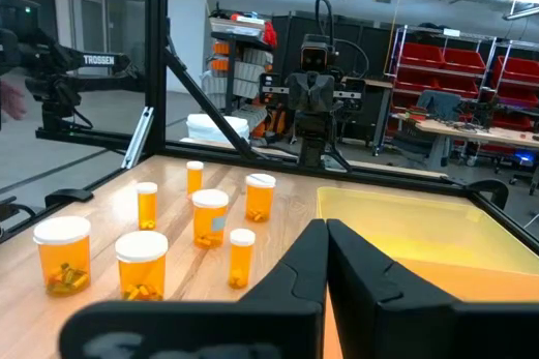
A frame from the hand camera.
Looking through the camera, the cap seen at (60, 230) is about 31.4 centimetres away.
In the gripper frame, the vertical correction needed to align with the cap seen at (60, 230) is 10.4 centimetres down.
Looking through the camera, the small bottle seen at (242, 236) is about 35.6 centimetres away.
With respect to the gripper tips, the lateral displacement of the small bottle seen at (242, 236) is 6.3 centimetres to the left.
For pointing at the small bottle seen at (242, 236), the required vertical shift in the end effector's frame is down.
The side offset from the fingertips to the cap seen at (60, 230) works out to 23.0 centimetres to the left.
